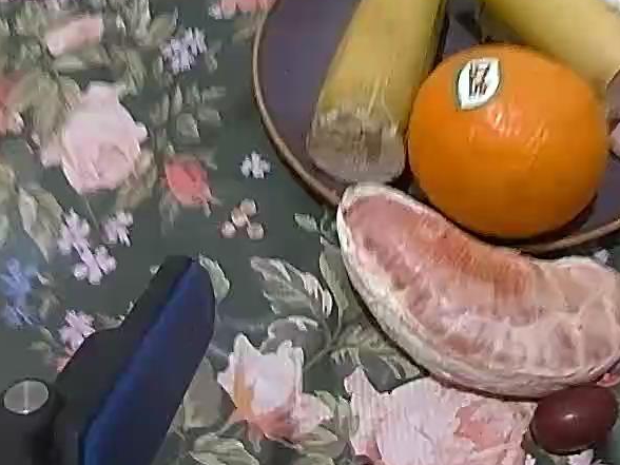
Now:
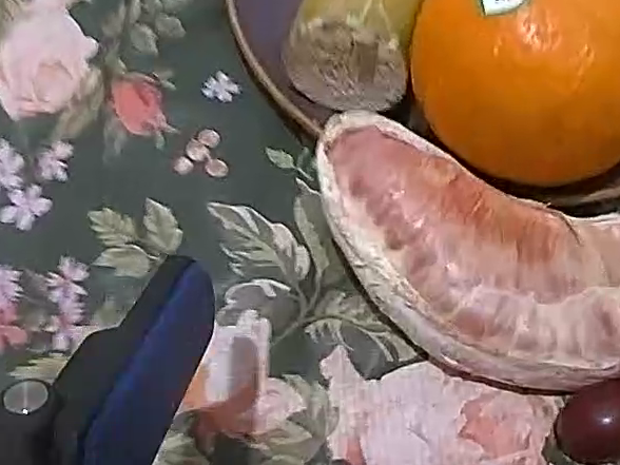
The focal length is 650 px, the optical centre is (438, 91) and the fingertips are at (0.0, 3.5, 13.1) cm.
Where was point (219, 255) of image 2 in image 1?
[260, 299]
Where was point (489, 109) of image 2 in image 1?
[467, 182]
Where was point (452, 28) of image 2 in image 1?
[438, 120]
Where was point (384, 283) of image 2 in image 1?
[392, 315]
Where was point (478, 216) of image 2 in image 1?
[463, 262]
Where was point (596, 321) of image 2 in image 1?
[558, 340]
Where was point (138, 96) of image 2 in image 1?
[187, 174]
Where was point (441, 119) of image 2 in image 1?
[432, 189]
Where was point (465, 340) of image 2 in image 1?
[455, 356]
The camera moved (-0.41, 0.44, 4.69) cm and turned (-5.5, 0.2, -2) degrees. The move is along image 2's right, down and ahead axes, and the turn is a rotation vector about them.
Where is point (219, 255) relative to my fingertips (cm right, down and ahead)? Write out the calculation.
Match in image 1: (260, 299)
Lens distortion: noticeable, but triangulation still works here
Without the rotation = (260, 299) rotated by (5.5, -0.2, 2) degrees = (256, 226)
Shift in x = 256 - 219 = 37 px
Pixels from centre = 256 - 438 = -182 px
Depth = (focal length * move right - pixels from centre * move ahead) / shift = (650 * (-0.41) - (-182) * 4.69) / 37 = (-266.5 - (-853.58)) / 37 = 587.08 / 37 = 15.9 cm
Right of the camera ~ -5.7 cm
Down from the camera ~ 4.3 cm
Offset = (right, down, depth) - fingertips = (-5.7, 4.3, 15.9) - (0.0, 3.5, 13.1) = (-5.7, 0.8, 2.8) cm
Would closing now pinch that exact spot? no
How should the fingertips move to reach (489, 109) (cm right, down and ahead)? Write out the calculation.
Match in image 1: (467, 182)
Lens distortion: small
Without the rotation = (467, 182) rotated by (5.5, -0.2, 2) degrees = (462, 120)
Shift in x = 462 - 489 = -27 px
Pixels from centre = 462 - 438 = 24 px
Depth = (focal length * move right - pixels from centre * move ahead) / shift = (650 * (-0.41) - 24 * 4.69) / (-27) = (-266.5 - 112.56) / (-27) = -379.06 / (-27) = 14.0 cm
Right of the camera = (x - centre x) * depth / focal length = (489 - 438) * 14.0 / 650 = 1.1 cm
Down from the camera = (y - centre y) * depth / focal length = (109 - 91) * 14.0 / 650 = 0.4 cm
Offset = (right, down, depth) - fingertips = (1.1, 0.4, 14.0) - (0.0, 3.5, 13.1) = (1.1, -3.1, 0.9) cm
Would closing now pinch that exact spot? no
